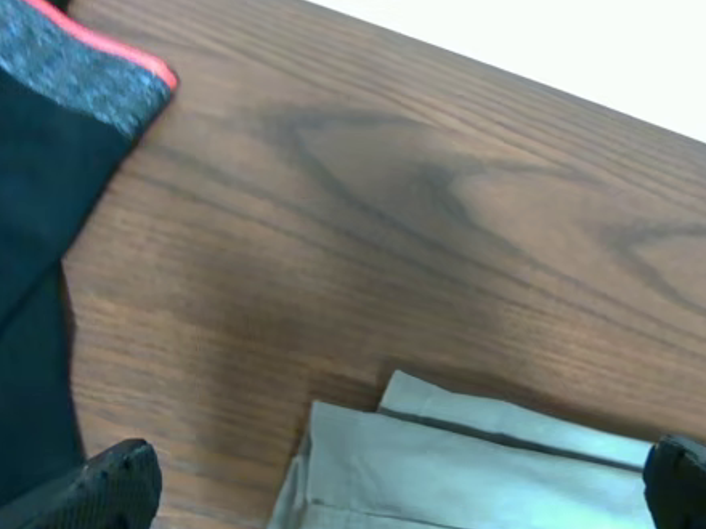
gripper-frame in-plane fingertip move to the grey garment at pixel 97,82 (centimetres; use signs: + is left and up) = [+14.2, +5.0]
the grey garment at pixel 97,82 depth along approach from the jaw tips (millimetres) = 183
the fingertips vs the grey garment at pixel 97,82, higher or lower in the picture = lower
